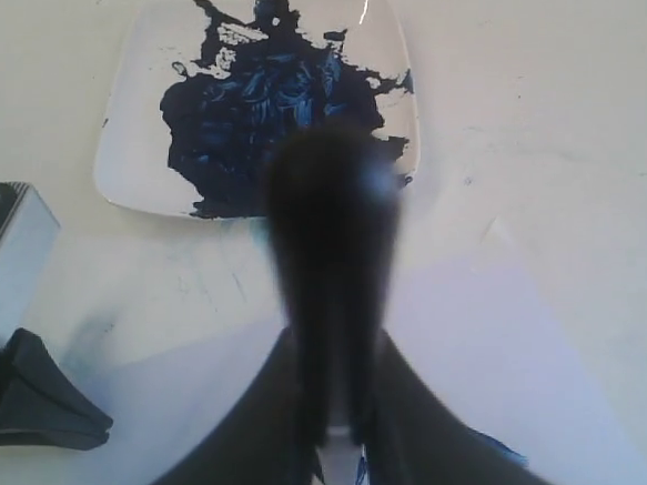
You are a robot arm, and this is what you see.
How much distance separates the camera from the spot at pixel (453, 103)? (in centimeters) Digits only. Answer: 44.6
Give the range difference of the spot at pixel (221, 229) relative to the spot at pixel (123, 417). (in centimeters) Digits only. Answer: 6.7
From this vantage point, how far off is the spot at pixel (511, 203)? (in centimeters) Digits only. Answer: 39.2
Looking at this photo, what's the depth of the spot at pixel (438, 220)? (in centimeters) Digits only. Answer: 38.7
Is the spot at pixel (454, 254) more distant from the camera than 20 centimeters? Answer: Yes
